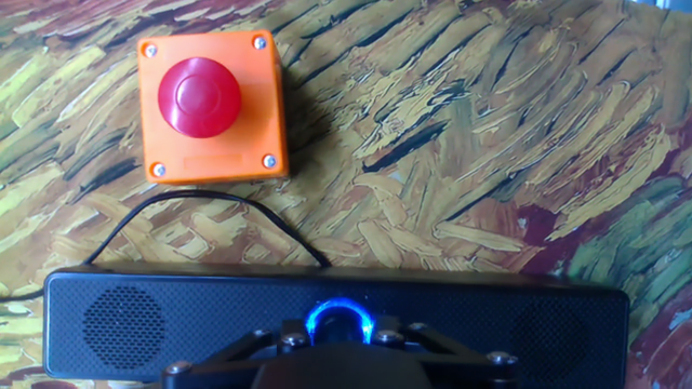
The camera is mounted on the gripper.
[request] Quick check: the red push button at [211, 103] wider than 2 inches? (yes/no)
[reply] No.
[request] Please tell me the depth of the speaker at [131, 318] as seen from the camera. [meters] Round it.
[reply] 0.27 meters.
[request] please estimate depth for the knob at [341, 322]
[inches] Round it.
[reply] 10 inches.
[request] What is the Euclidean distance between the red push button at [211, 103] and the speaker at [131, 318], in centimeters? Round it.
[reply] 13 centimeters.
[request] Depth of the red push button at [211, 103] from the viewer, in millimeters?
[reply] 238 millimeters.
